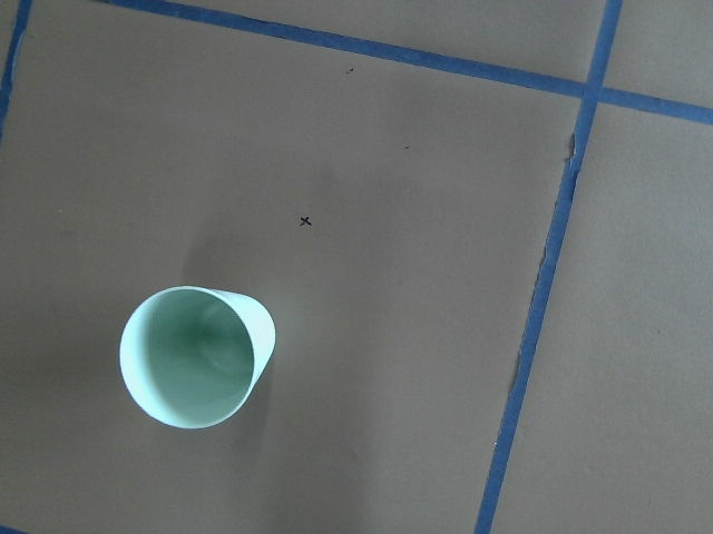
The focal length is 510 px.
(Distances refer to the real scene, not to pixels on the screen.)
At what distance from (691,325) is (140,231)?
373 mm

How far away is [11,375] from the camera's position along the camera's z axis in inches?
14.62

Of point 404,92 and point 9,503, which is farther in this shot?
point 9,503

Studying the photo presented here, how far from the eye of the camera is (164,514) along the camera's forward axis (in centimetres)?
36.4

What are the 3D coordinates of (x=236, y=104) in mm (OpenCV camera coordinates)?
(-83, -111, 353)

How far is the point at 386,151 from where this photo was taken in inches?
13.59

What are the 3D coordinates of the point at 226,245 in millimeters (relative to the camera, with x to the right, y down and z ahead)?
(-91, -14, 356)

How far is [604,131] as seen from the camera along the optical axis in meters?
0.333

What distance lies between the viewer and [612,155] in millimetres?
333

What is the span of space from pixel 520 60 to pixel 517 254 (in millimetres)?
127

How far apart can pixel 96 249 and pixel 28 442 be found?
15.0 cm

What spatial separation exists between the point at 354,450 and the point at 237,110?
0.246m

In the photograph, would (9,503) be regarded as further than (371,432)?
Yes

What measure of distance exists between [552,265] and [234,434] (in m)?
0.244

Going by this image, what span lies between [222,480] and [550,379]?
23.5 centimetres

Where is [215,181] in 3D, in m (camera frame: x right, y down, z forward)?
(-0.098, -0.058, 0.355)

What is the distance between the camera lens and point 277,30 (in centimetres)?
34.9

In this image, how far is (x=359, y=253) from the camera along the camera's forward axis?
0.348 metres

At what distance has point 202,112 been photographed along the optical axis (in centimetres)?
35.5

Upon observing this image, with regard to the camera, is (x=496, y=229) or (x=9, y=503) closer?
(x=496, y=229)

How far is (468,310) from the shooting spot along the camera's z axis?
0.343m
